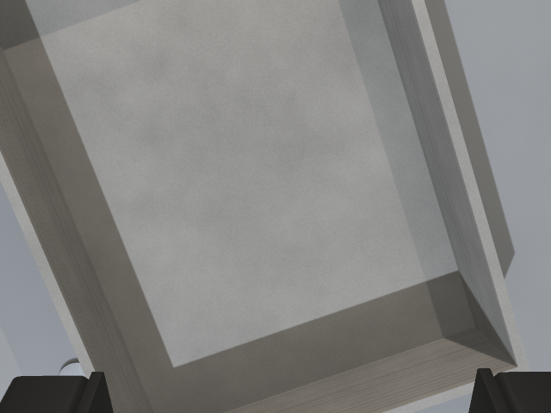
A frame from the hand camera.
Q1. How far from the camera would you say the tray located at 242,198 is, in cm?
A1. 25.6 centimeters

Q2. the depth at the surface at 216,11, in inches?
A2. 9.5 inches

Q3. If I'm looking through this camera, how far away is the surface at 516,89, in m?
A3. 0.257 meters

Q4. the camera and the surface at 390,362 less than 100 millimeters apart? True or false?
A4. false

